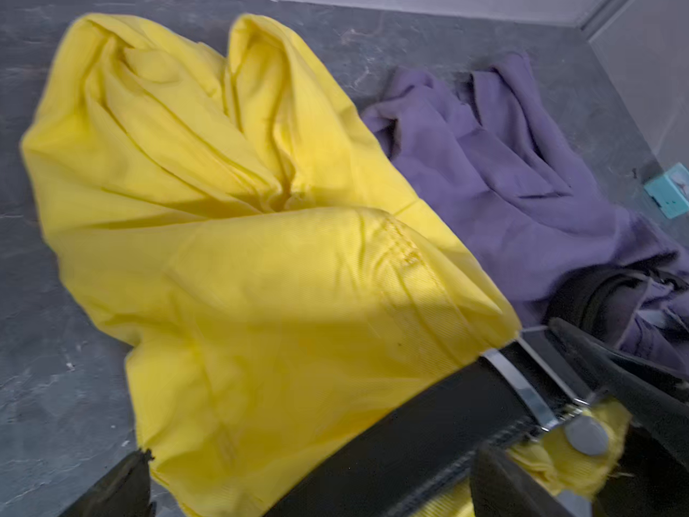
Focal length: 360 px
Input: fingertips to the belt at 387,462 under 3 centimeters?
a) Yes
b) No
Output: b
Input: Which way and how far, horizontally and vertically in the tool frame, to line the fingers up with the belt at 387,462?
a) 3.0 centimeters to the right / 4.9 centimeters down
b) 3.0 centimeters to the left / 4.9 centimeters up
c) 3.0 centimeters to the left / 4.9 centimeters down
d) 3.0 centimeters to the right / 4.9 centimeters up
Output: a
